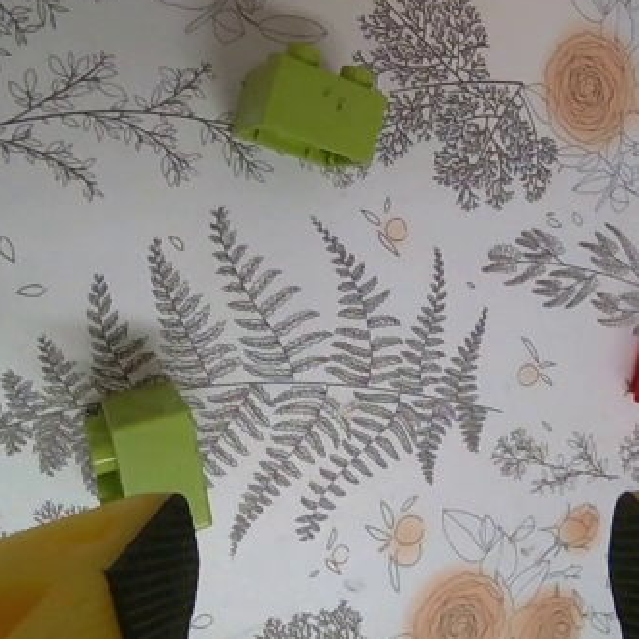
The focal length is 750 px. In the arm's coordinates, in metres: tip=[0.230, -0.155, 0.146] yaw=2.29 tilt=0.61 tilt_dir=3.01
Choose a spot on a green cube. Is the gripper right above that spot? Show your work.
Green cube: pixel (149, 450)
Spot straight below the gripper: (182, 351)
Offset right in the image ≈ -0.015 m
Offset up in the image ≈ -0.017 m
Image right, in the arm's axes = (cos(yaw), sin(yaw)) = (cos(2.29), sin(2.29)) = (-0.659, 0.752)
Image up, in the arm's axes = (-sin(yaw), cos(yaw)) = (-0.752, -0.659)
Move = offset right × image right + offset up × image up = -0.015 × (-0.659, 0.752) + (-0.017) × (-0.752, -0.659) = (0.023, 0.000) m
New position = tip + move = (0.230, -0.155) + (0.023, 0.000) = (0.253, -0.155) m
Distance to move = √(0.023² + 0.000²) = 0.023 m
Lined up (within 0.02 m)? 0.023 ≥ 0.02, so no
